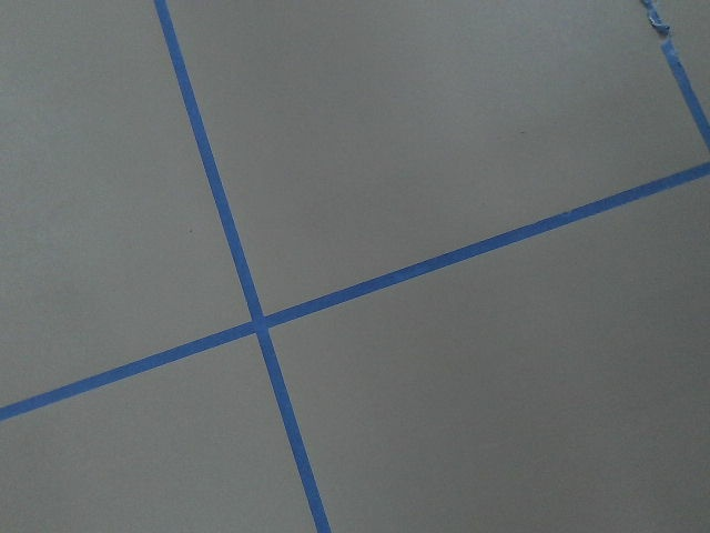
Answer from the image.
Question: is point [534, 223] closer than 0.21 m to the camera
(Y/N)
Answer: N

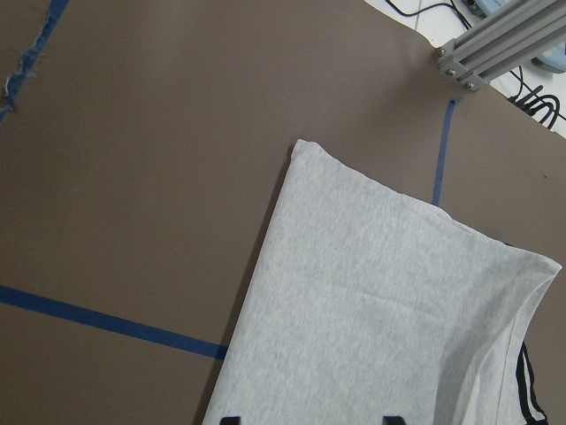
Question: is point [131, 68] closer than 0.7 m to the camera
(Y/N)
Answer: Y

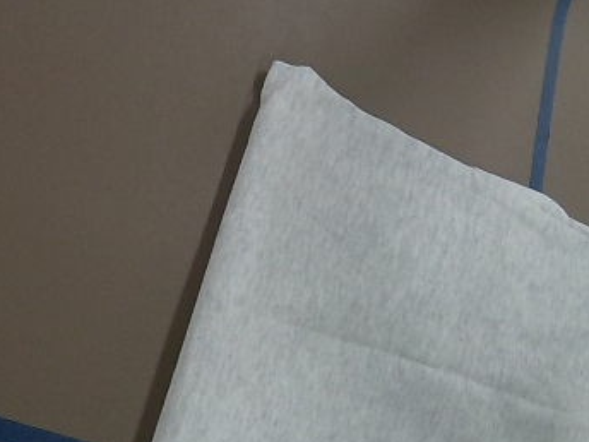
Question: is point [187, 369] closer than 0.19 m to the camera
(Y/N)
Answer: N

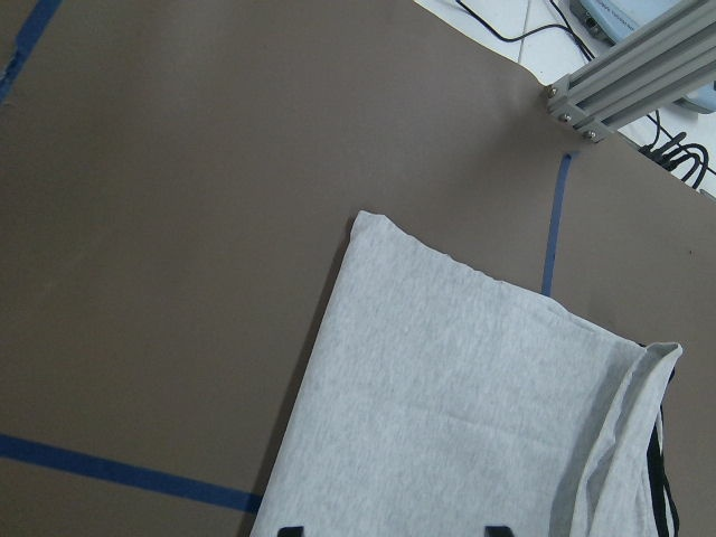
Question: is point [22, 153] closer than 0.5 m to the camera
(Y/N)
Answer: Y

